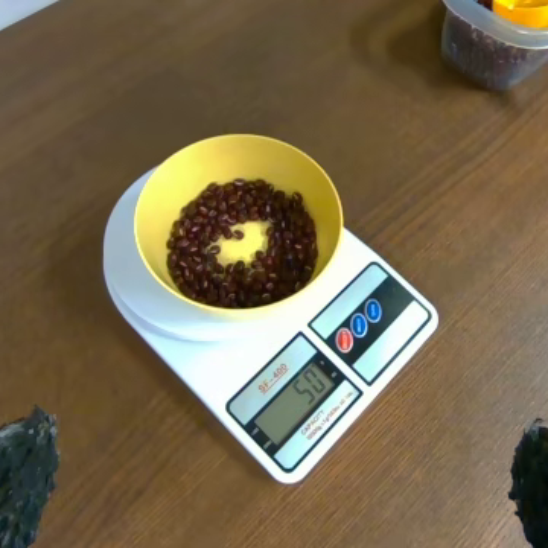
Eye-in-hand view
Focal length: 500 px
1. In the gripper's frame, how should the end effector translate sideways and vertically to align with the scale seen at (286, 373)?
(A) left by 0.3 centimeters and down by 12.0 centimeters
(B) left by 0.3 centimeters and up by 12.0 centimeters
A
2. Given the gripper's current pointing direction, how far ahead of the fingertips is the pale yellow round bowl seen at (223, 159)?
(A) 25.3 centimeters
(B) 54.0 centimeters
A
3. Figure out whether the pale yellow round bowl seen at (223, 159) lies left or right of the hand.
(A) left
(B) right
A
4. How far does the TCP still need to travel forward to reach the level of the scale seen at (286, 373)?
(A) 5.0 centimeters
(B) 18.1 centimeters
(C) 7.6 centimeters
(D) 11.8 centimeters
B
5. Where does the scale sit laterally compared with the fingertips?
left by 0.3 centimeters
